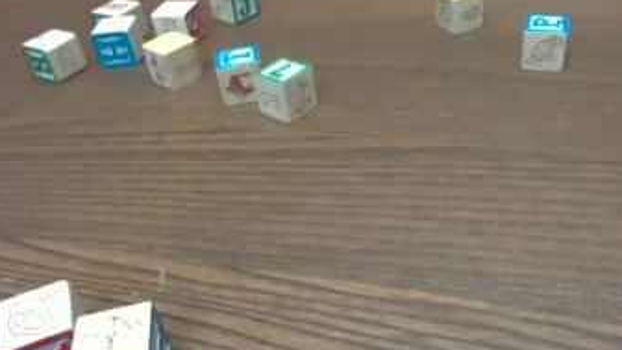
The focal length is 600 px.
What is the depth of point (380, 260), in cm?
30.0
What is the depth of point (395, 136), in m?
0.383
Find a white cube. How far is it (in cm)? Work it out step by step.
Position in the image: (547, 25)
Opposite edges: (542, 69), (547, 15)
Apparent span = √((547 - 542)² + (69 - 15)²) = 54 px
Physical span ≈ 3.7 cm
Distance from the camera = focal length × physical span / apparent span = 600 × 3.7 / 54 = 41.1 cm
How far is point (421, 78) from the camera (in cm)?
44.0
